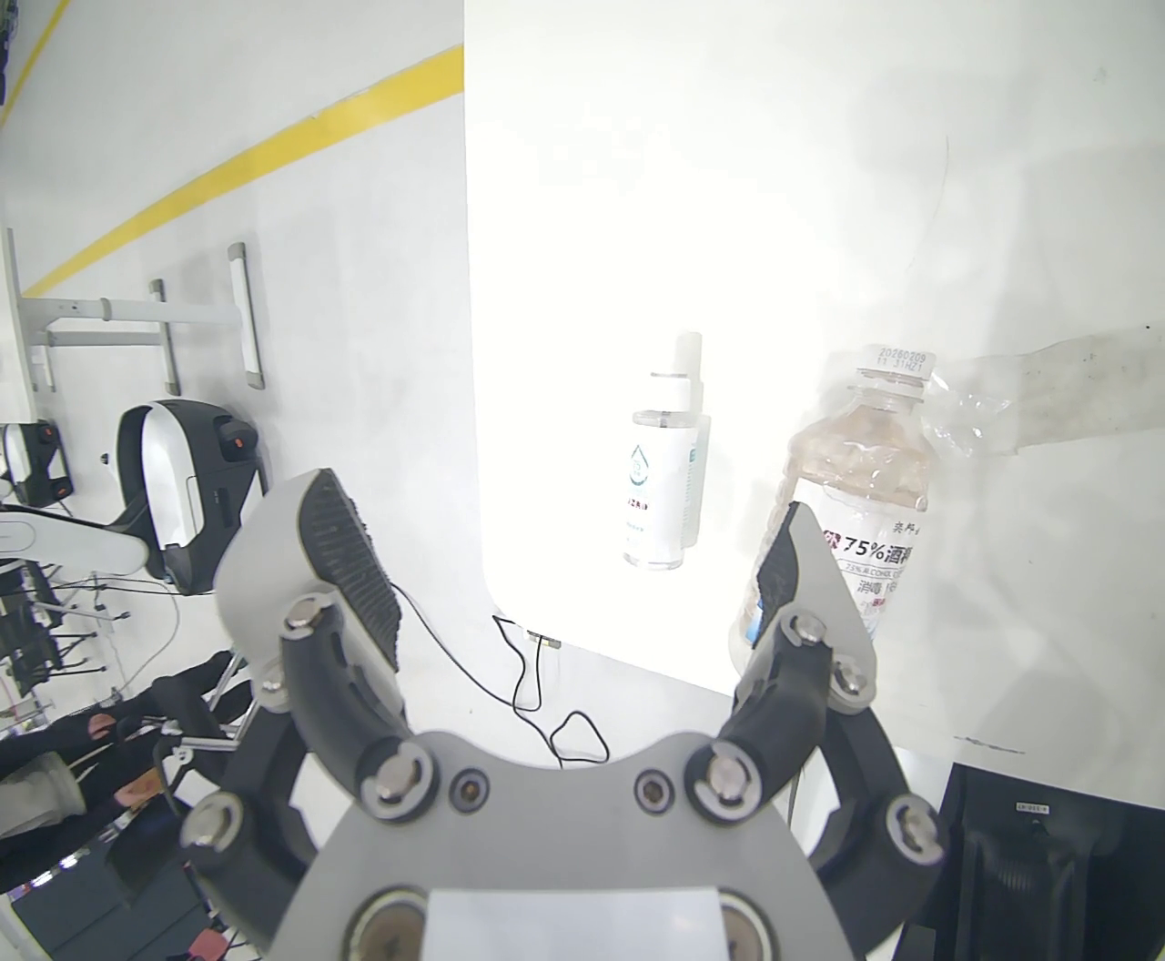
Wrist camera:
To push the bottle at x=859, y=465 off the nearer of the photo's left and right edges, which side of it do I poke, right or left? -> left
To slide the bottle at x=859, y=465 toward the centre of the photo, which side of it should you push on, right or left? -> right
